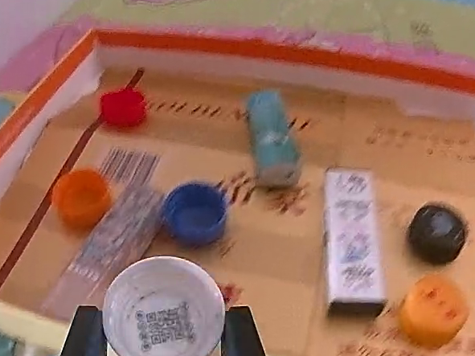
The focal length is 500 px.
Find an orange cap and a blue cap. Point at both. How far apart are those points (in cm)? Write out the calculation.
Orange cap: at (82, 196), depth ≈ 25.6 cm
Blue cap: at (193, 211), depth ≈ 23.8 cm
Gap across the image ≈ 5.7 cm
Depth gap = 25.6 - 23.8 = 1.8 cm
Distance = sqrt(gap across the image^2 + depth gap^2) = sqrt(5.7^2 + 1.8^2) = 6.0 cm
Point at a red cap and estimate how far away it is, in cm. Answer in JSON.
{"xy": [124, 107], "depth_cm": 30.3}
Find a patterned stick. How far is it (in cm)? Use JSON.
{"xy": [108, 257], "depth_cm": 21.2}
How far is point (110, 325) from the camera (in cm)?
11.8
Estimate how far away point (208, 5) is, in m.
0.45
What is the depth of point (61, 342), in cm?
18.8
